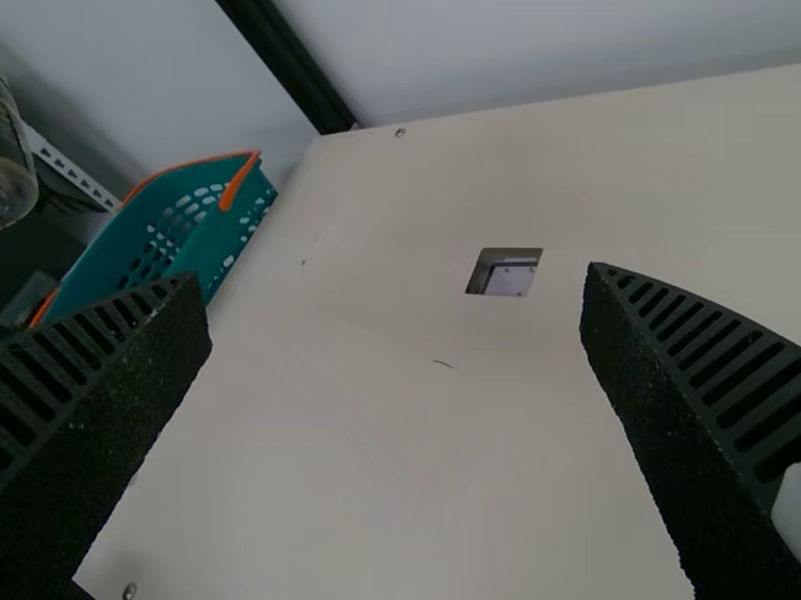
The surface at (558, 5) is 73 mm above the table.
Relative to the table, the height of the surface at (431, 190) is 0 mm.
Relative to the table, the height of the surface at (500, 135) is 0 mm.
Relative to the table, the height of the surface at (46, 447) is 329 mm.
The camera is 366 mm above the table.
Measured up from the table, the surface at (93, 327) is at 325 mm.
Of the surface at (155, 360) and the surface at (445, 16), the surface at (155, 360) is higher.
